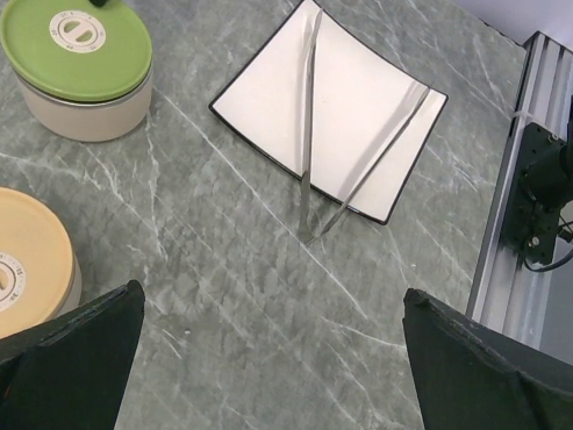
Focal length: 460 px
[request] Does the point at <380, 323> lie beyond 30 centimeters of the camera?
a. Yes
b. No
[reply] a. Yes
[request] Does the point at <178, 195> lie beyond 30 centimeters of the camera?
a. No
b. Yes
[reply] b. Yes
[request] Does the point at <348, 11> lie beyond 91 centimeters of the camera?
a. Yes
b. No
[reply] b. No
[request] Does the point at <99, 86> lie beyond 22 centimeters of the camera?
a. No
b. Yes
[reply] b. Yes
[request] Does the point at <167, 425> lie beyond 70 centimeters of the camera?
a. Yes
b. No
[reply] b. No
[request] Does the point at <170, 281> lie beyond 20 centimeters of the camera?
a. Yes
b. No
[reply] a. Yes
